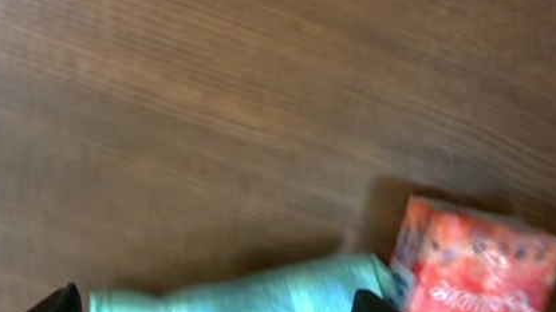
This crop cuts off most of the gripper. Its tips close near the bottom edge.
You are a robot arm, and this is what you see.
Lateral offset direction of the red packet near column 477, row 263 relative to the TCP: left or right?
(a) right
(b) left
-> (a) right
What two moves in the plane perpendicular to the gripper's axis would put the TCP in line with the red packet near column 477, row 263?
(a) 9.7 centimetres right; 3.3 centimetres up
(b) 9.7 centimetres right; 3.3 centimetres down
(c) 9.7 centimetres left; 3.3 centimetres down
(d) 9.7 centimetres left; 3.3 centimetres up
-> (b) 9.7 centimetres right; 3.3 centimetres down
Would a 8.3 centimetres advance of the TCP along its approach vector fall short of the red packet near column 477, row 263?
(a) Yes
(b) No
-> (b) No
